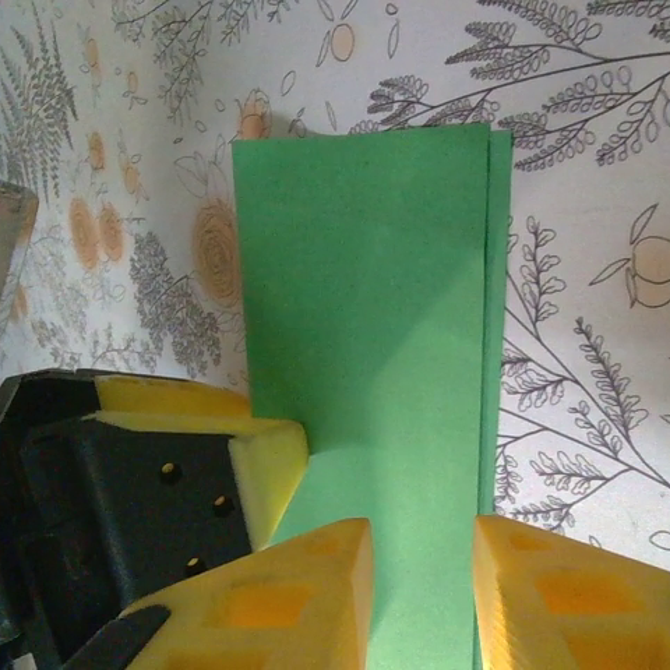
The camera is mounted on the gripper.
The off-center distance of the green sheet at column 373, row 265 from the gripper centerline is 1.2 cm left.
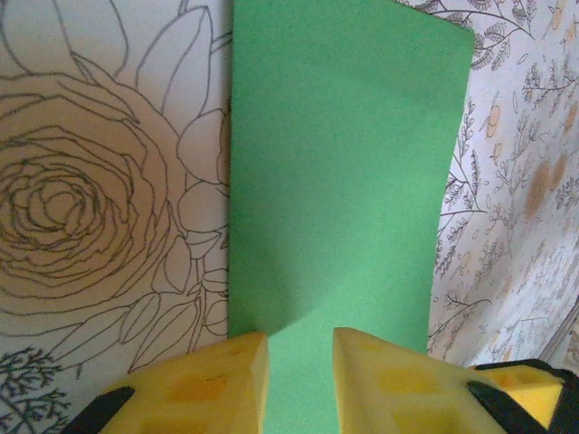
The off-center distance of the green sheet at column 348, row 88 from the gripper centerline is 1.2 cm right.
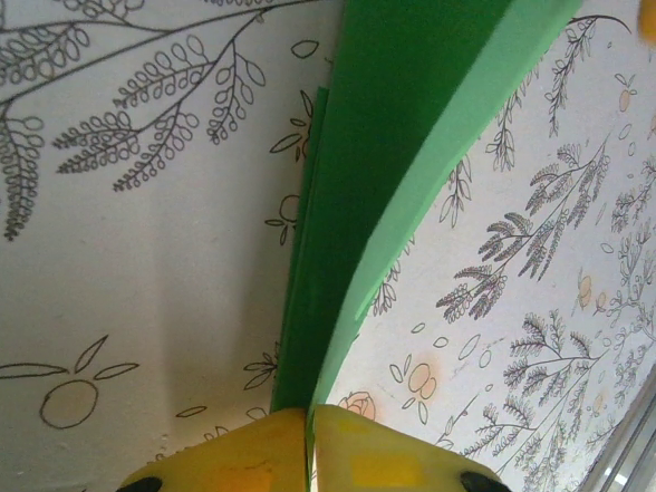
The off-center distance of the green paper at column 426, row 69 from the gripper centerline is 2.5 cm right.
